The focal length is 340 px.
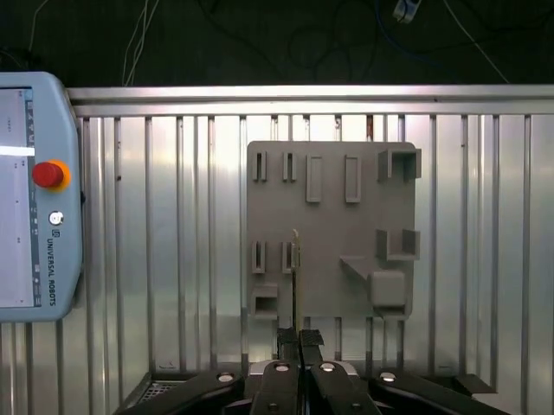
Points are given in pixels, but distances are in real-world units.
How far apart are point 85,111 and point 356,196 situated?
355 millimetres

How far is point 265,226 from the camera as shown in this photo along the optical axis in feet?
1.394

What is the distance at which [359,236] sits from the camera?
0.423 m

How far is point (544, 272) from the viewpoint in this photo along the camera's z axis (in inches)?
16.93

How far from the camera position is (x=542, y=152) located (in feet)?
1.407

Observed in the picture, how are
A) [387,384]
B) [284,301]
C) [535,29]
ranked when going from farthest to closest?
1. [535,29]
2. [284,301]
3. [387,384]

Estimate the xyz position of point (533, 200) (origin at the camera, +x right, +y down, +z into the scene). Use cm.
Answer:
(32.7, -1.6, 42.9)

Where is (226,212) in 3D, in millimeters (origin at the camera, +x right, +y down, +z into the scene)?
(-62, 0, 432)

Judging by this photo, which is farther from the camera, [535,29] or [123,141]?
[535,29]

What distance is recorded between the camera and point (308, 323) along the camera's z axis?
433 mm

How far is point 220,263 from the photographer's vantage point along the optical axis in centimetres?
43.4

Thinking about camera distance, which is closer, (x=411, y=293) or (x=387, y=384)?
(x=387, y=384)

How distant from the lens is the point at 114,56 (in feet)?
4.183

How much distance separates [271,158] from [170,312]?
233 mm

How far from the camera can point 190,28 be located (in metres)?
1.263

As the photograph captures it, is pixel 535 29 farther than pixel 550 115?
Yes

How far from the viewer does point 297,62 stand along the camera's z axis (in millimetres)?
1255

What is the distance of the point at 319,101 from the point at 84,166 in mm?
310

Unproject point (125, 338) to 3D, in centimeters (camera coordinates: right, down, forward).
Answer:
(-19.2, 16.2, 43.7)

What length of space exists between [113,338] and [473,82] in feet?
4.581

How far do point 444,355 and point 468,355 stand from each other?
3.1cm

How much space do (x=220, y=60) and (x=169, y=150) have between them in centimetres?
96.4

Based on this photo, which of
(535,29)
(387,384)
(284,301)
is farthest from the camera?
(535,29)
